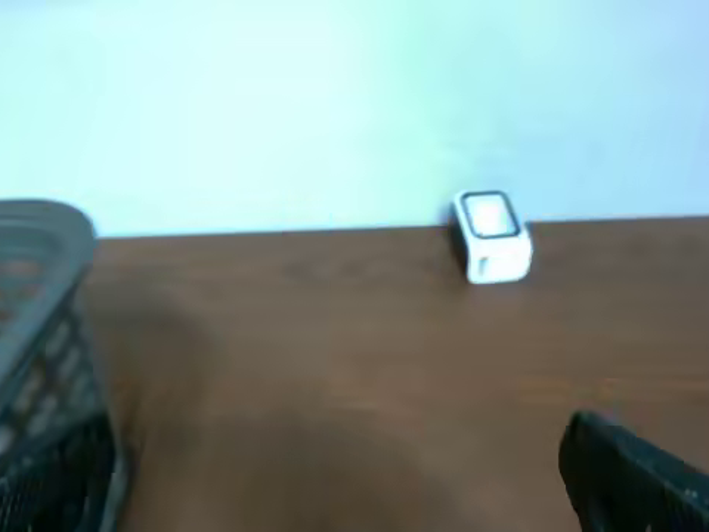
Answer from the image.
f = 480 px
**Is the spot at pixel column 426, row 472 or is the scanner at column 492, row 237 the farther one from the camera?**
The scanner at column 492, row 237.

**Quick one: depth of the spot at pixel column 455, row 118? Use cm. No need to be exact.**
70cm.

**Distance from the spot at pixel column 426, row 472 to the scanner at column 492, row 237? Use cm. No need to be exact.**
32cm.

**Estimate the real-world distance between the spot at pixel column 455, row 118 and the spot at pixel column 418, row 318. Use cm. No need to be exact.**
30cm.

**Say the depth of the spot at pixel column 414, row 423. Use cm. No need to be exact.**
51cm.

